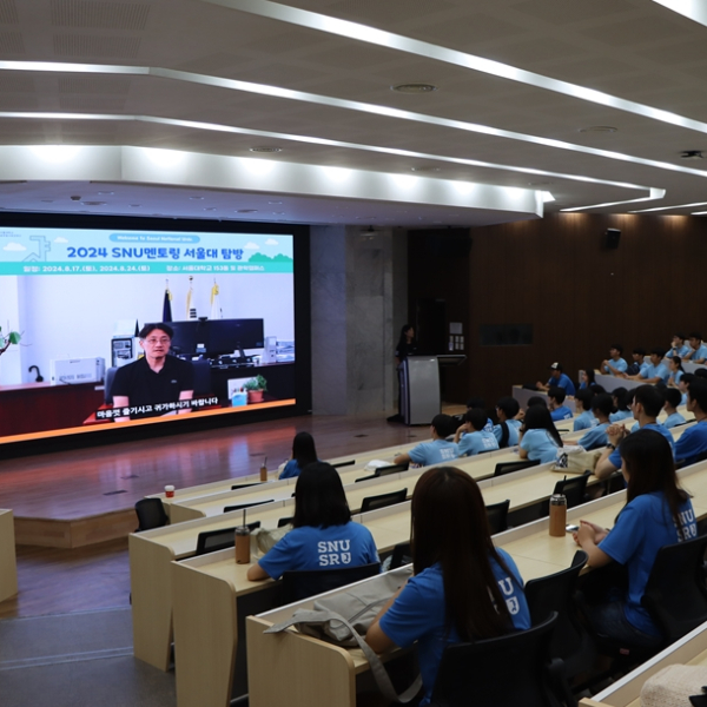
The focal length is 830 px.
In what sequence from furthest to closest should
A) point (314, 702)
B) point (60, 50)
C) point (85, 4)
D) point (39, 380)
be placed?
1. point (39, 380)
2. point (60, 50)
3. point (85, 4)
4. point (314, 702)

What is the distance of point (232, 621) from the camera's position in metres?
3.52

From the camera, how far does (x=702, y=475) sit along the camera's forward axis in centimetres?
531

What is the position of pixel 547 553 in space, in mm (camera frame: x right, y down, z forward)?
(881, 908, 3795)

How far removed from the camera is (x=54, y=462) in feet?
32.4

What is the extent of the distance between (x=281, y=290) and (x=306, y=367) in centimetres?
140

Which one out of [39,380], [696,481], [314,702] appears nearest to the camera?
[314,702]

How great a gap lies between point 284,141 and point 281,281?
583cm

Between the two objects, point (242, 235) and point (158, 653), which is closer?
point (158, 653)

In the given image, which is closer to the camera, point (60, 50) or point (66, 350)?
point (60, 50)

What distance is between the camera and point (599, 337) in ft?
50.6

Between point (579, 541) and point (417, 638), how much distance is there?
4.33ft

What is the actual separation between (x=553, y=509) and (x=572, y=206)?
34.5 feet

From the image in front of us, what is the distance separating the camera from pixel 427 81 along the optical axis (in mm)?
4980

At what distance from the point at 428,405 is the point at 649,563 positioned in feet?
30.3

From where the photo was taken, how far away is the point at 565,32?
4.05 m

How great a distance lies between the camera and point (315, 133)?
258 inches

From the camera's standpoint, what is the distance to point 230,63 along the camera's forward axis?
14.7 feet

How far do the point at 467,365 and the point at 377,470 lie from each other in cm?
868

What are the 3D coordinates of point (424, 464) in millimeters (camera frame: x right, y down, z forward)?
(535, 835, 6262)

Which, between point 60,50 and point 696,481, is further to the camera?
point 696,481

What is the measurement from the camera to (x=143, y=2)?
11.5 feet

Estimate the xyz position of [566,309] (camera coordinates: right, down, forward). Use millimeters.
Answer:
(3827, -795, 15016)
